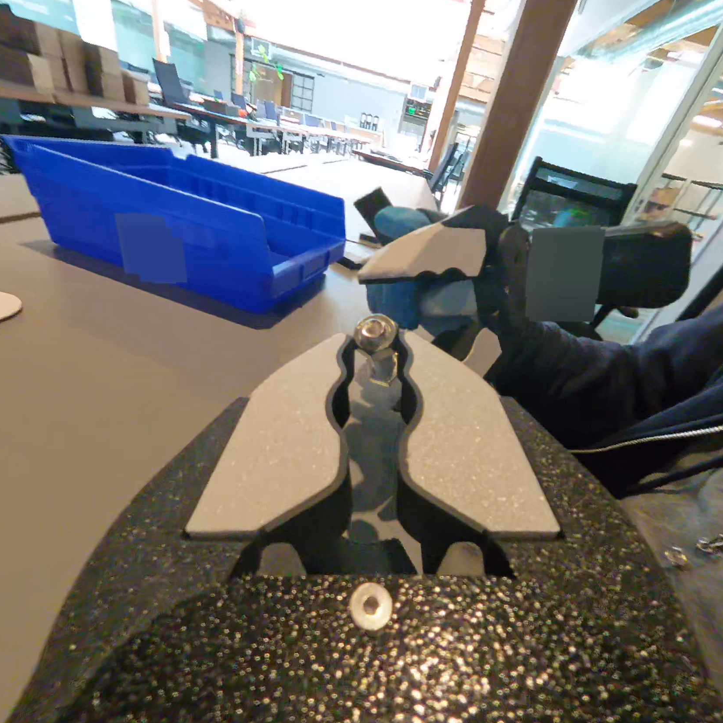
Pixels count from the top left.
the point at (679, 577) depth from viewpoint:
197 millimeters
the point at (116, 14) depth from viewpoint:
4905 millimeters
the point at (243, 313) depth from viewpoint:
376 millimeters
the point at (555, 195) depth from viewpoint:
1467 millimeters
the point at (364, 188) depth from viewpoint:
1394 millimeters
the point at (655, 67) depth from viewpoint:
2919 millimeters
